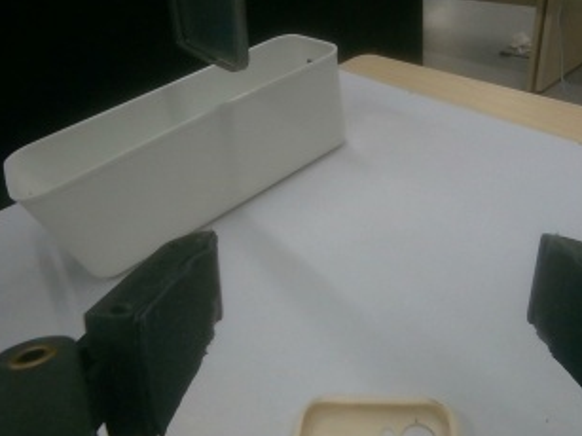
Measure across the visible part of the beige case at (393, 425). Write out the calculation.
Actual size ~ 8.1 cm
Edges: (298, 425), (455, 425)
Size in the image = 455 - 298 = 157 px
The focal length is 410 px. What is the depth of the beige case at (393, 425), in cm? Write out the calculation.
Depth = focal length * actual size / size in the image = 410 * 8.1 / 157 = 21.2 cm
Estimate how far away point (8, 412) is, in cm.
5.0
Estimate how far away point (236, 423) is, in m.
0.23
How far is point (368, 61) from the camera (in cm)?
63.6
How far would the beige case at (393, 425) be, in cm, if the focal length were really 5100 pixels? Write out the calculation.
Depth = focal length * actual size / size in the image = 5100 * 8.1 / 157 = 263.1 cm
